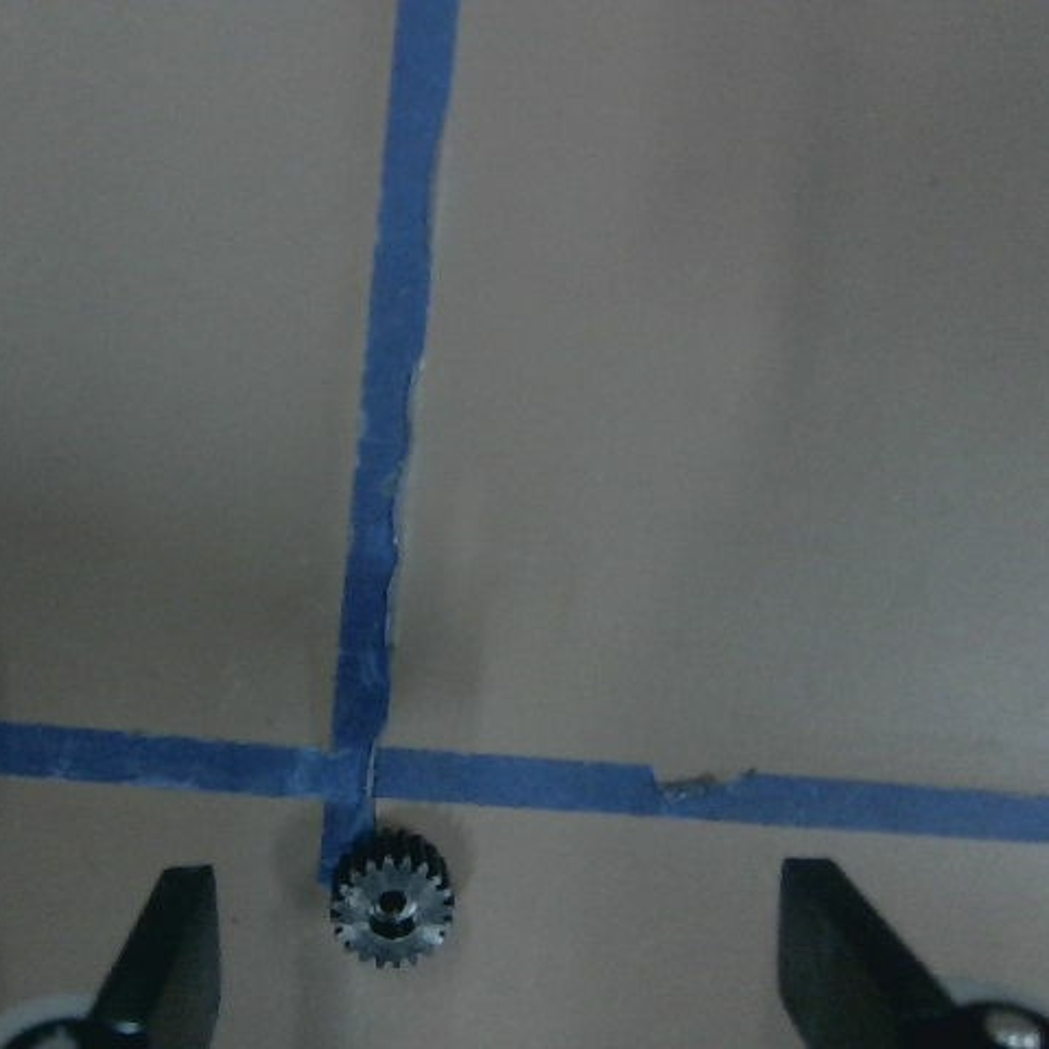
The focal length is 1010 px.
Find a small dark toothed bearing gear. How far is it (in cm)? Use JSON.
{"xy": [392, 890], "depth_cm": 18.1}
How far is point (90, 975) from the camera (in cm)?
18.9
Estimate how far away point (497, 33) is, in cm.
16.5
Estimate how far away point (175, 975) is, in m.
0.125
